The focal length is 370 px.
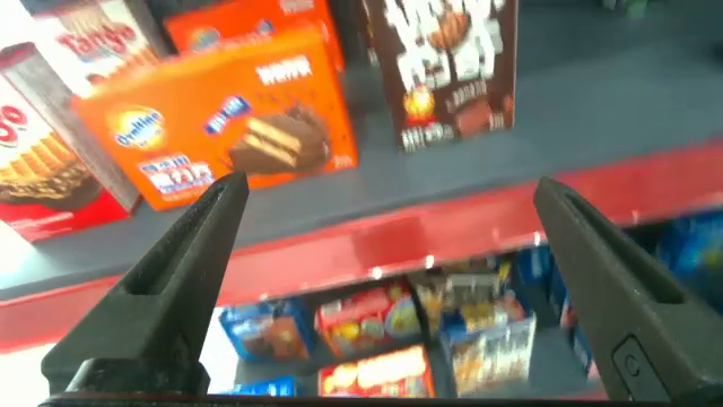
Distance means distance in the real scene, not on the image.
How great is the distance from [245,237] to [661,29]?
442mm

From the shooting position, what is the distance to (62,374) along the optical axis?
0.063 m

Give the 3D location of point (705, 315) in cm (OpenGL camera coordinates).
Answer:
(6.9, -2.2, -7.4)

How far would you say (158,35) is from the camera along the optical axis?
0.393m

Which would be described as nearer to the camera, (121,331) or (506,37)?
(121,331)

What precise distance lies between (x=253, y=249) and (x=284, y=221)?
0.028 m

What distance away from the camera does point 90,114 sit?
24.4 centimetres

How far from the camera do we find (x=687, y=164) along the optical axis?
233mm

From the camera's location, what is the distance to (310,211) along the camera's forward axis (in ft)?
0.850

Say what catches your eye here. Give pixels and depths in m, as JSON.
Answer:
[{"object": "orange box", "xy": [220, 119], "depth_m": 0.254}]

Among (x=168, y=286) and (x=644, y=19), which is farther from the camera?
(x=644, y=19)

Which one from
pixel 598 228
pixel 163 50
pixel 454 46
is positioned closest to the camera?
pixel 598 228

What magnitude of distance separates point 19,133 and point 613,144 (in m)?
0.401

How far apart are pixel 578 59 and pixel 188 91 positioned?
348mm

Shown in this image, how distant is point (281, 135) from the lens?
0.872ft

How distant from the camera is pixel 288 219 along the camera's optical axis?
258mm

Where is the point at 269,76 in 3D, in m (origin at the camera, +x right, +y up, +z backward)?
(-0.059, 0.084, -0.239)

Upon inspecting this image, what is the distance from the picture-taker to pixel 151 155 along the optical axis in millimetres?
266
